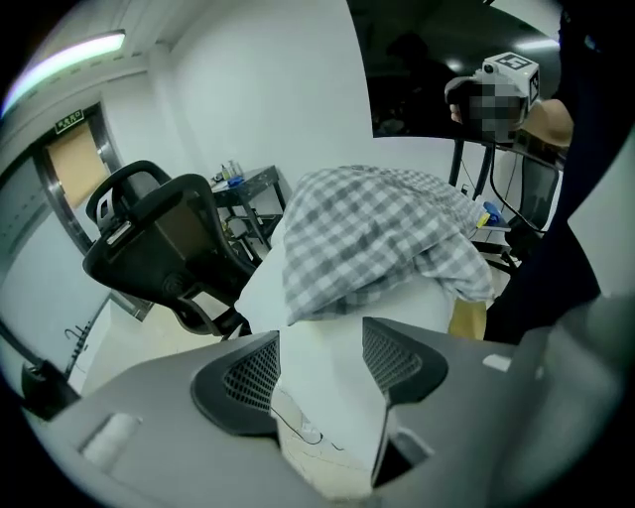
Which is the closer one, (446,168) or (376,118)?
(376,118)

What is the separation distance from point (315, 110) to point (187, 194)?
104.8 cm

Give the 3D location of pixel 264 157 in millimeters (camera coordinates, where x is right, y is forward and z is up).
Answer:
(-507, 1210, 861)

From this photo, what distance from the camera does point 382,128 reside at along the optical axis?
1.668 feet

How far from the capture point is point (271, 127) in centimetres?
99.7

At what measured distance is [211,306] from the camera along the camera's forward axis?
529 millimetres

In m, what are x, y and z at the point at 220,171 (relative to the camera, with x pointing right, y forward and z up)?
(-1.163, 1.460, 0.935)

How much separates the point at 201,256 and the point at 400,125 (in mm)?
951

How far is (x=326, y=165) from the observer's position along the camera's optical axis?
1.110 m

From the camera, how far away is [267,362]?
0.278 feet

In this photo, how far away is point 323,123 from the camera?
0.889 m

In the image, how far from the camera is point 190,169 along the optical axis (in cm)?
134.1

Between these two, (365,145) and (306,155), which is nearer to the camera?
(365,145)

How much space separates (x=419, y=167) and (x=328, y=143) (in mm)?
686

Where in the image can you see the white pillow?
(327, 417)

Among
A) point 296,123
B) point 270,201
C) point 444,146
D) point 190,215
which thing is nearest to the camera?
point 190,215

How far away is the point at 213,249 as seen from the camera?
487 mm

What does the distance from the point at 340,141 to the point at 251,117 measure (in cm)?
80.9
